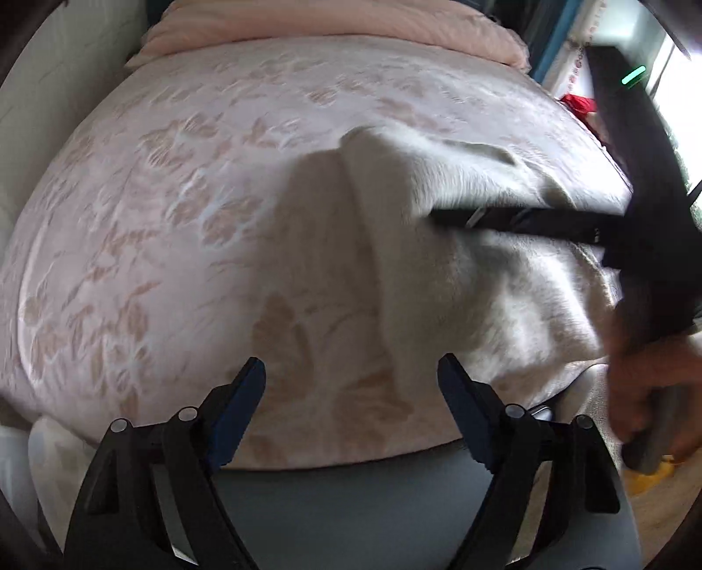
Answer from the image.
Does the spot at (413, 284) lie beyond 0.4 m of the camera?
No

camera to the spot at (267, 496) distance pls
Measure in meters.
0.145 m

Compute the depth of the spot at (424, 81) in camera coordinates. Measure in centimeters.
45.8 cm

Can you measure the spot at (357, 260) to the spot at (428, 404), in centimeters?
12.9 cm

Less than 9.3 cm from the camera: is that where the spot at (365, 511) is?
No

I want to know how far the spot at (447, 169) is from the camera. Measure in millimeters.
178 mm

